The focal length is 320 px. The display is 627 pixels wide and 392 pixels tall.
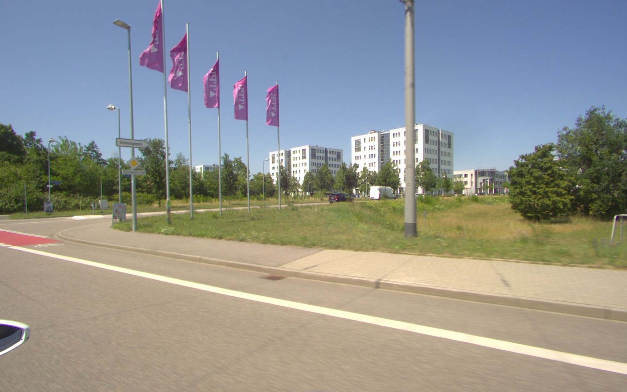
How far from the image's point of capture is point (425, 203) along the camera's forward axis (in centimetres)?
5340

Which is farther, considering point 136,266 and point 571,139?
point 571,139

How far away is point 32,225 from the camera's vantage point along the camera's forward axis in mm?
17899

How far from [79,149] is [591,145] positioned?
6319 cm

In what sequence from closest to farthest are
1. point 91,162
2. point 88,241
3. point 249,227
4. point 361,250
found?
point 361,250 < point 88,241 < point 249,227 < point 91,162

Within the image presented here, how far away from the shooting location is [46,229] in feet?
54.2

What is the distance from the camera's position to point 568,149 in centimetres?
4102

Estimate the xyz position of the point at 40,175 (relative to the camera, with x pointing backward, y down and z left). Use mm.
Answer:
(-38302, -3012, 32693)

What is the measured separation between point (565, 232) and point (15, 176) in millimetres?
56414

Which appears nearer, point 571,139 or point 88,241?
point 88,241

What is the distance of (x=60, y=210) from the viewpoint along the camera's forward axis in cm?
3493

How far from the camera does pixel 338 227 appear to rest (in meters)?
15.8

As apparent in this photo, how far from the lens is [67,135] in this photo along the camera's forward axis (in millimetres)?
40207

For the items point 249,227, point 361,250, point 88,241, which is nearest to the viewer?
point 361,250

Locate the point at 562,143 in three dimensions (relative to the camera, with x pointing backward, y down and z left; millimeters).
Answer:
(-41636, -7328, -32242)

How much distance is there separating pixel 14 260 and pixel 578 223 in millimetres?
46661

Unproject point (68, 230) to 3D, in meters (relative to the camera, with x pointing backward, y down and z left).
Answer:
(-15.66, 1.31, 11.99)

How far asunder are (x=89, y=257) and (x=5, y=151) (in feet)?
164

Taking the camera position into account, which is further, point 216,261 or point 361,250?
point 361,250

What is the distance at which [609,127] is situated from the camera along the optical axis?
3744 centimetres

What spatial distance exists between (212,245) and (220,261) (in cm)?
235

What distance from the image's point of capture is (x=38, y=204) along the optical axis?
34089 mm

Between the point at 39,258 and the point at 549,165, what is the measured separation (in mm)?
41811
